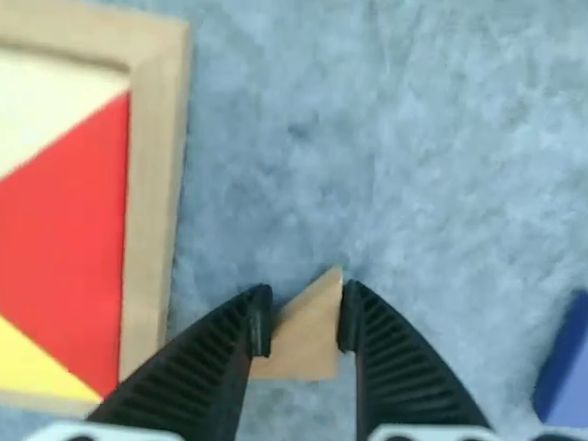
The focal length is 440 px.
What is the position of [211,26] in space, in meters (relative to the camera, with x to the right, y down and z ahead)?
(-0.016, -0.039, 0.088)

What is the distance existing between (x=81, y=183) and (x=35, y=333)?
49mm

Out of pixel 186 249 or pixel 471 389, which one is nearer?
pixel 186 249

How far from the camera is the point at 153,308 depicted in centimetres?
11.2

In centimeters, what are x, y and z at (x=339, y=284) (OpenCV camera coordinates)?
(1.1, 1.6, 10.9)

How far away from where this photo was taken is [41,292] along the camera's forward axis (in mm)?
110

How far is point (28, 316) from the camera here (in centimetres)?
11.4

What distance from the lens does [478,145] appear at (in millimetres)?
97

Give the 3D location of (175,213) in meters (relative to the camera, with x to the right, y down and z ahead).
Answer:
(-0.028, -0.002, 0.103)

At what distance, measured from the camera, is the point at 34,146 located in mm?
99

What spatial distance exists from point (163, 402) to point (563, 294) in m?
0.101

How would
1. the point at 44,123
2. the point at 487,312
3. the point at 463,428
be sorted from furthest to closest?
the point at 487,312
the point at 44,123
the point at 463,428

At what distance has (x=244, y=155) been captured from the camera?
101 millimetres

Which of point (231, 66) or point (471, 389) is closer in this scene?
point (231, 66)

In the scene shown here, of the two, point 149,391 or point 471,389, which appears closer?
point 149,391

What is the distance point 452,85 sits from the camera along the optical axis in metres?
0.091

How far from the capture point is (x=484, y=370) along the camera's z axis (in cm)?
13.0

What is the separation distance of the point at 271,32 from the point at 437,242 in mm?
63

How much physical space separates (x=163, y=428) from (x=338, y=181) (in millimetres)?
61

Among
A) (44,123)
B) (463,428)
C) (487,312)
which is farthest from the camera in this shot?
(487,312)

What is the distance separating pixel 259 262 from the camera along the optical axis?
0.375 feet

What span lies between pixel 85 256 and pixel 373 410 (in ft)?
0.238

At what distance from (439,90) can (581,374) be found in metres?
0.088
